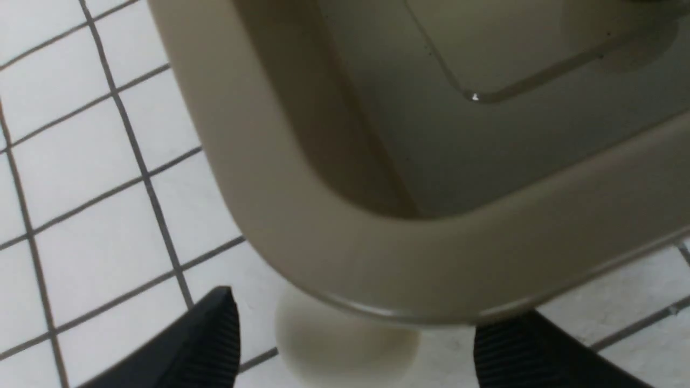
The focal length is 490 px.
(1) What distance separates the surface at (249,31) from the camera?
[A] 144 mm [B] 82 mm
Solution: [B] 82 mm
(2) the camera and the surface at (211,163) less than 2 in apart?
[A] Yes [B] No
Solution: [B] No
